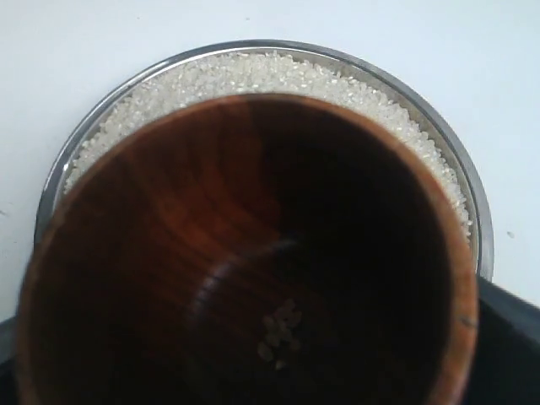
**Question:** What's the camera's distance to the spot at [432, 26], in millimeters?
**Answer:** 354 mm.

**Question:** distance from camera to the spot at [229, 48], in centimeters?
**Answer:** 27.9 cm.

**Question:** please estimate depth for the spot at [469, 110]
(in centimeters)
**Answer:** 30.8 cm.

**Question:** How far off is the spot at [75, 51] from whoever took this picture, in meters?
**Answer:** 0.323 m.

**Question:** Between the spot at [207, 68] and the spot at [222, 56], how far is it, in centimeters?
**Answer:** 1.6 cm.

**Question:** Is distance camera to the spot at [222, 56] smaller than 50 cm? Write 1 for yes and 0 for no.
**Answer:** 1

